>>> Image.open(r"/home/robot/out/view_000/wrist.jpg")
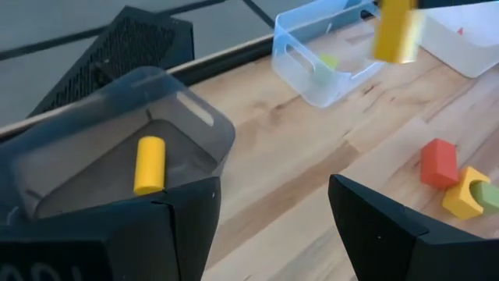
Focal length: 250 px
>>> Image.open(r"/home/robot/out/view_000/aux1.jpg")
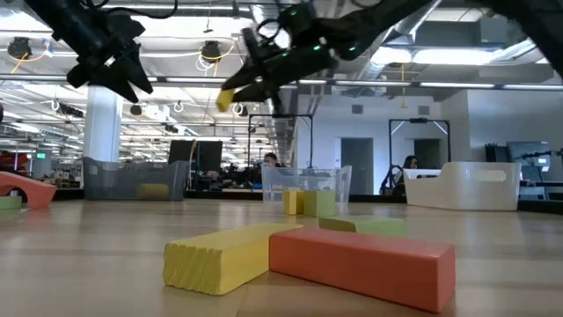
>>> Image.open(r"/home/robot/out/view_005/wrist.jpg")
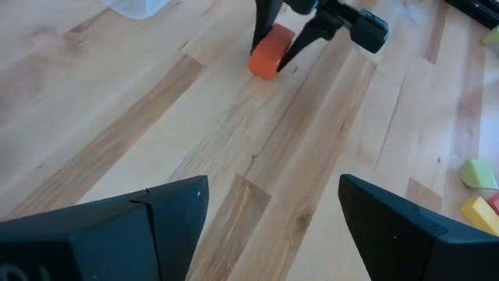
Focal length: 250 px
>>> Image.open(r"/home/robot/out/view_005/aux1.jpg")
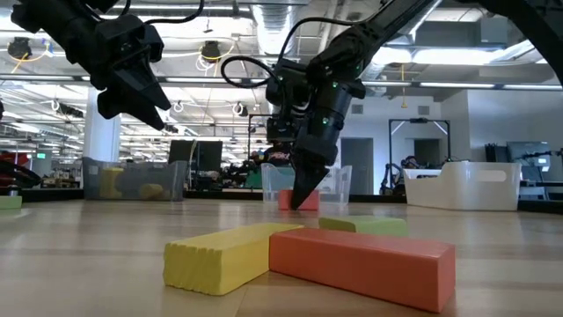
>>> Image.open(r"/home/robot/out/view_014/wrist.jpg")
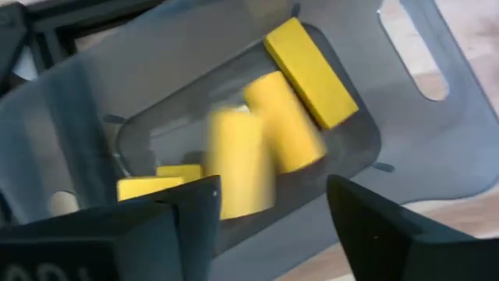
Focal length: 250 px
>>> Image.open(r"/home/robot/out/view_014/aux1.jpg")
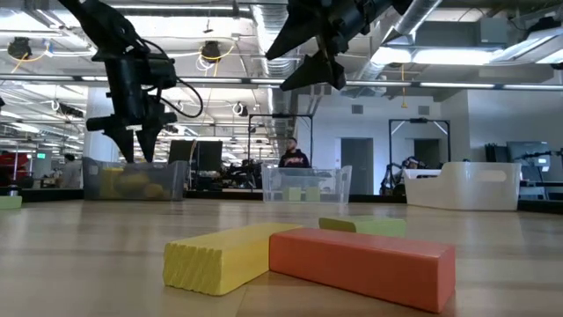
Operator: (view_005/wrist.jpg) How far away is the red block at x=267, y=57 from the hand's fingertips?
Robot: ~20.5 centimetres
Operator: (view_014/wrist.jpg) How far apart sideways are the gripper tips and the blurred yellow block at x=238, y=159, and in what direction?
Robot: left by 1.8 centimetres
